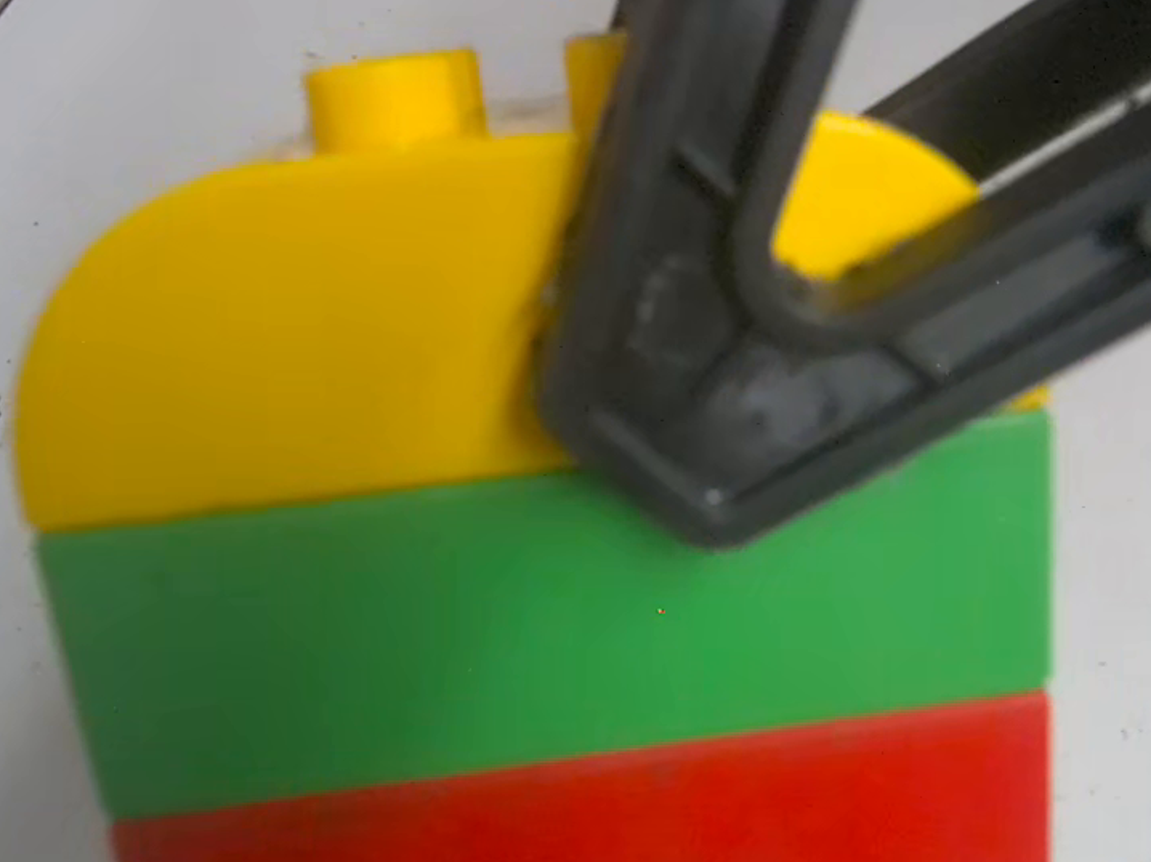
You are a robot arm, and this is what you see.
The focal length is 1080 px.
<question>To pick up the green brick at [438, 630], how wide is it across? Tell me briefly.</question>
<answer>Width-wise, the green brick at [438, 630] comes in at 18 mm.</answer>
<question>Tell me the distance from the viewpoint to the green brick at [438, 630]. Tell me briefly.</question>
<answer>The green brick at [438, 630] lies at roughly 66 mm from the camera.</answer>
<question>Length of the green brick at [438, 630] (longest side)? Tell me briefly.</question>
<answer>Tip to tip, the green brick at [438, 630] measures about 60 mm.</answer>
